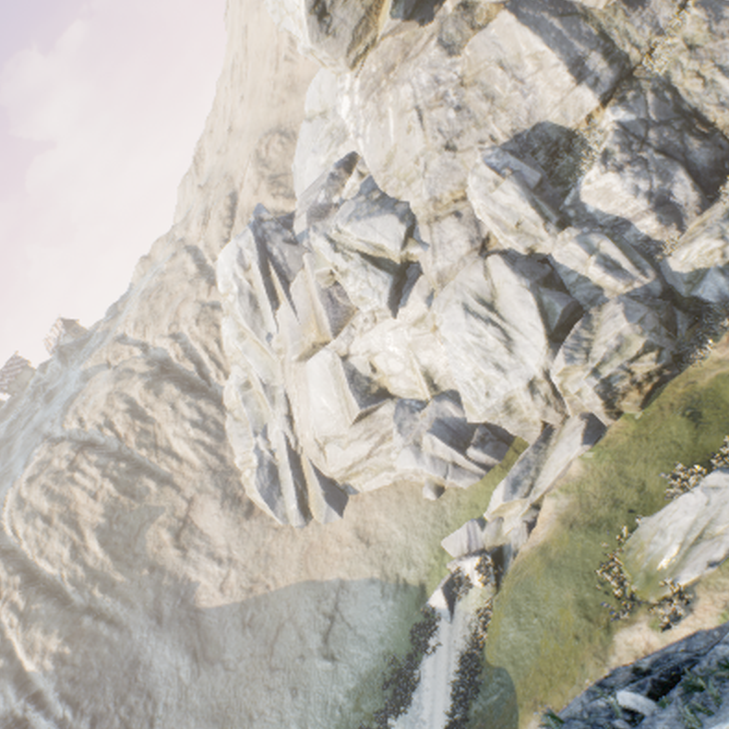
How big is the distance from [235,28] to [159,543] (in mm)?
62658

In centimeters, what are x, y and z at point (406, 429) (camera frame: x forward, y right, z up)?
(2562, 178, -280)

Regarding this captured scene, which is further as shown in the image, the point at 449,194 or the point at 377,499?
the point at 377,499

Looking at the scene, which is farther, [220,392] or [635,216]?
[220,392]

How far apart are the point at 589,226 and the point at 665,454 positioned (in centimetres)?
862

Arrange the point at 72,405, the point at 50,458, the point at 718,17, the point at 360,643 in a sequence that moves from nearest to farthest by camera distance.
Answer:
the point at 718,17 < the point at 360,643 < the point at 50,458 < the point at 72,405

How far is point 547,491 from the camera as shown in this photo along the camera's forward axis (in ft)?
65.2

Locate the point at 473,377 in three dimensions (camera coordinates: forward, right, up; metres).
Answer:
(22.61, 4.06, -0.50)

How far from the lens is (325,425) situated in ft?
95.3

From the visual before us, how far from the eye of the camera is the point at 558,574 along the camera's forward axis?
16.8m

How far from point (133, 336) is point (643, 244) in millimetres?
45421

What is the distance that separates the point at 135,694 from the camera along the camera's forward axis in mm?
28107

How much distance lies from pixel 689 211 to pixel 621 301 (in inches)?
149

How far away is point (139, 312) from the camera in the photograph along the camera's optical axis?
181ft

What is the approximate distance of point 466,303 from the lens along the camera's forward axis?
23.4 m

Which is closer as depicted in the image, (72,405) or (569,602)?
(569,602)

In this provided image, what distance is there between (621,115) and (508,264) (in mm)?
5948

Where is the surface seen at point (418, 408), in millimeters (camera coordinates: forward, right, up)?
(25521, 2240, -1913)

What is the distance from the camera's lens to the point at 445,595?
2078 centimetres

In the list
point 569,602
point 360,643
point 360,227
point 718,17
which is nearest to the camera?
point 569,602

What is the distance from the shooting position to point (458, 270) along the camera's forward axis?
24.2 m

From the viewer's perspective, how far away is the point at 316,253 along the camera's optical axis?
98.0 ft

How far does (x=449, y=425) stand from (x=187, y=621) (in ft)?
57.1
